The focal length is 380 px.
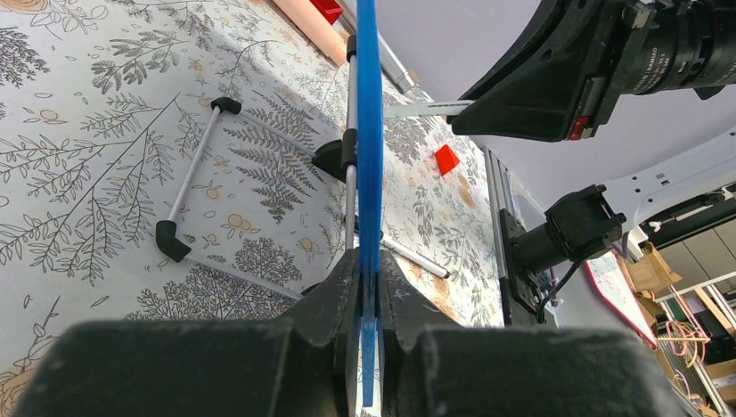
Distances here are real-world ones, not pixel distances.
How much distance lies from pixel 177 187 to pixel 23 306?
10.4 centimetres

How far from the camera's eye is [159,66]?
294 millimetres

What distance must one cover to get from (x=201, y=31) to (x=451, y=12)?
48.8 cm

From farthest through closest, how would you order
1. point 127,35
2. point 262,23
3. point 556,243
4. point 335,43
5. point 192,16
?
point 556,243 → point 335,43 → point 262,23 → point 192,16 → point 127,35

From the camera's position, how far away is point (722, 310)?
343.5 centimetres

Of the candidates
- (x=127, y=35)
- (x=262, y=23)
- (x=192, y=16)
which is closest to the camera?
(x=127, y=35)

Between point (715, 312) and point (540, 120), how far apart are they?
4.563m

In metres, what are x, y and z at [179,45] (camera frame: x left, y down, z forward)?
(0.158, -0.136, 0.322)

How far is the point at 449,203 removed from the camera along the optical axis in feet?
1.761

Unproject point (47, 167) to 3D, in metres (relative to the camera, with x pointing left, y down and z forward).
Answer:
(0.168, -0.022, 0.201)

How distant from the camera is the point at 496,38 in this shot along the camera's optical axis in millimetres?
700

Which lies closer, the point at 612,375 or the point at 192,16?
the point at 612,375

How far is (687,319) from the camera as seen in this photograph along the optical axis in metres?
3.449

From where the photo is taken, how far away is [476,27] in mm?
695

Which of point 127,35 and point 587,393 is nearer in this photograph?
point 587,393

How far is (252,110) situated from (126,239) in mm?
173

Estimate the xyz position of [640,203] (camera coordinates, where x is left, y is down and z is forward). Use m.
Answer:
(-0.348, -0.006, 0.479)

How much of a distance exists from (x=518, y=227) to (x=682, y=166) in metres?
0.243

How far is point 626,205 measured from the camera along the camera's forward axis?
485 millimetres

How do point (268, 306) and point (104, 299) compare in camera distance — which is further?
point (268, 306)

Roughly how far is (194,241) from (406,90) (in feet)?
1.601

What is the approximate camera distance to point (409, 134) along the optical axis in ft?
1.869

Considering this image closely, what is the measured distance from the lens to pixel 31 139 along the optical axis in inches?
7.99
